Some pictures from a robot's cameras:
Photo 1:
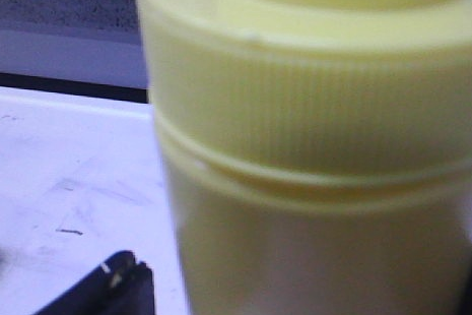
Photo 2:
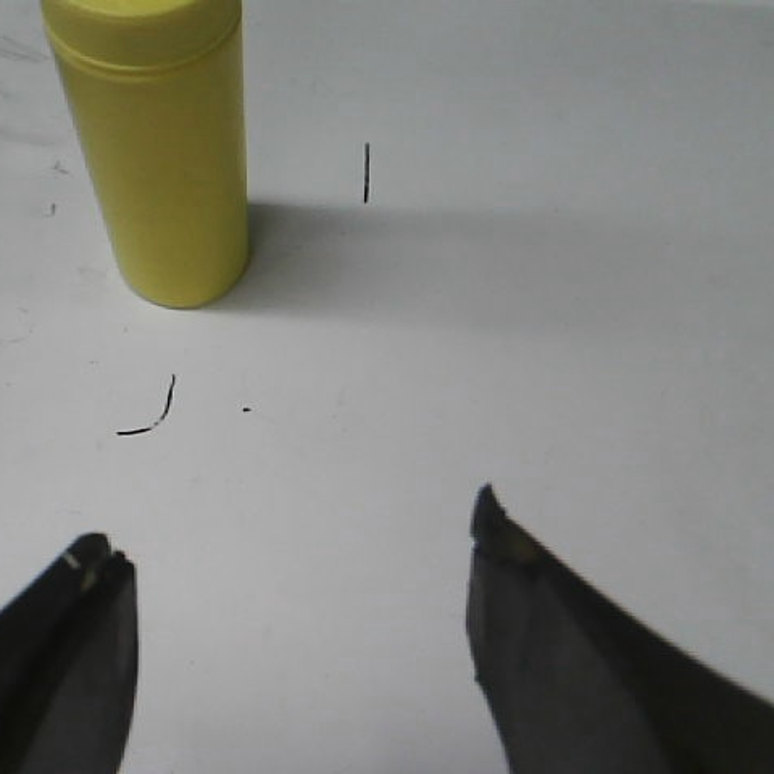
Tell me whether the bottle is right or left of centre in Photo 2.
Left.

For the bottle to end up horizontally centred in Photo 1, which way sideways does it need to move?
Left.

